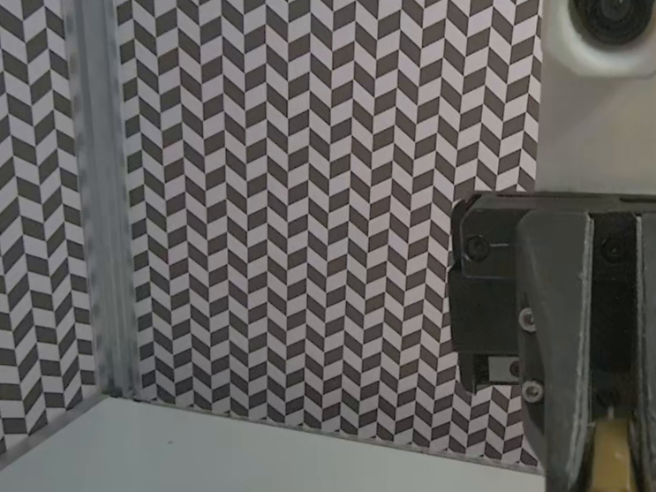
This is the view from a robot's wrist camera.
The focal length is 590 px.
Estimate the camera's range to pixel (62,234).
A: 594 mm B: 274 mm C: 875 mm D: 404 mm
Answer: C: 875 mm
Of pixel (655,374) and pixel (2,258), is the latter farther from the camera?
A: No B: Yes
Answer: B: Yes
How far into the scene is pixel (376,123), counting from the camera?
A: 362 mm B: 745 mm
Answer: B: 745 mm
